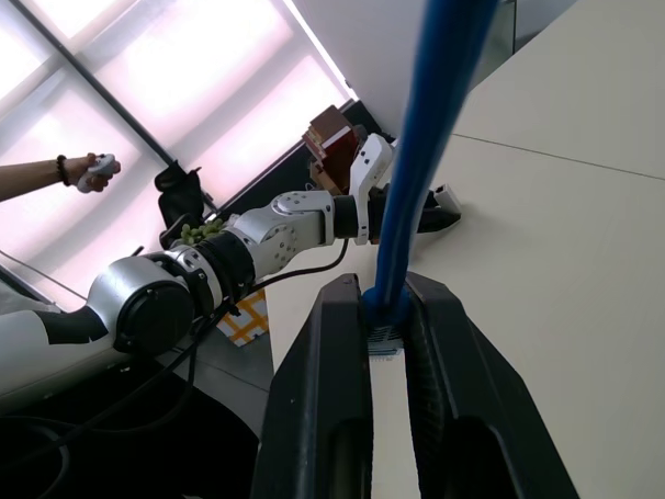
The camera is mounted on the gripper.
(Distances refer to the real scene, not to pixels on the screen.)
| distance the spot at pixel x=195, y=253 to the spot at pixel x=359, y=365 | 33.5 centimetres |
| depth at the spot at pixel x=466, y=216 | 47.6 centimetres |
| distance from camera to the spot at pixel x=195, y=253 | 37.6 centimetres |
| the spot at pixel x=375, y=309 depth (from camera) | 8.4 centimetres |
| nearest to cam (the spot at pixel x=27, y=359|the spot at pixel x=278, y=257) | the spot at pixel x=27, y=359 |
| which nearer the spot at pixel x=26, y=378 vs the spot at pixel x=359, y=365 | the spot at pixel x=359, y=365 |
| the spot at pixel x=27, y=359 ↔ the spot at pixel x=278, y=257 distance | 21.2 centimetres |
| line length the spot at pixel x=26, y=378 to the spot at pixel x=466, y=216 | 42.0 centimetres |
